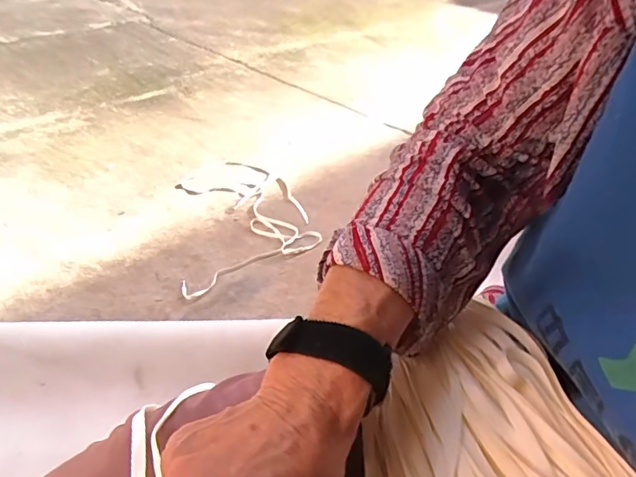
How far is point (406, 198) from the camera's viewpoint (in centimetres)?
29.7

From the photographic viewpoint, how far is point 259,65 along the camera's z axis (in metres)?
2.422

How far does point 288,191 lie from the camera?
1.318 meters

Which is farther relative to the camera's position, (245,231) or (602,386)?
(245,231)

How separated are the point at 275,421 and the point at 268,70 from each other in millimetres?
2341

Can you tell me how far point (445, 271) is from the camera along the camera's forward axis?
29.3 cm

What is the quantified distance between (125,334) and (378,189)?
0.624 meters

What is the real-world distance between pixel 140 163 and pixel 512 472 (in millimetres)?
1408

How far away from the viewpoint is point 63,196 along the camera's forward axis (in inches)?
51.17

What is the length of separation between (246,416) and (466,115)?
0.208 m

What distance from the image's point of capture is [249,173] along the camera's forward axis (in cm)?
139.7

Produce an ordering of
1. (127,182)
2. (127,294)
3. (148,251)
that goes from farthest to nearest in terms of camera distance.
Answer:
1. (127,182)
2. (148,251)
3. (127,294)

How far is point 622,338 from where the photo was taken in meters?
0.245

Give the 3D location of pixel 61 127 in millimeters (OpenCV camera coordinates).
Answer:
(-941, -409, 1771)

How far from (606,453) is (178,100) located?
202.8 cm

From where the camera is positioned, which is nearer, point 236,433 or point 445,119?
point 236,433

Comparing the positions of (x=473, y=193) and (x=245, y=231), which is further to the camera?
(x=245, y=231)

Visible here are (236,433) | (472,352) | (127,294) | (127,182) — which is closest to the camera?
(236,433)

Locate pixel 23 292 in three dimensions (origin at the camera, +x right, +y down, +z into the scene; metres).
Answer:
(-0.611, 0.112, 0.974)

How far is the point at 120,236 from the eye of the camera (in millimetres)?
1166

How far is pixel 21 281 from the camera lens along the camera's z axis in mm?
1016

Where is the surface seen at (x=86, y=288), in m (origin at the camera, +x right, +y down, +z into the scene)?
(-0.480, 0.104, 0.983)

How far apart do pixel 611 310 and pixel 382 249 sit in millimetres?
113
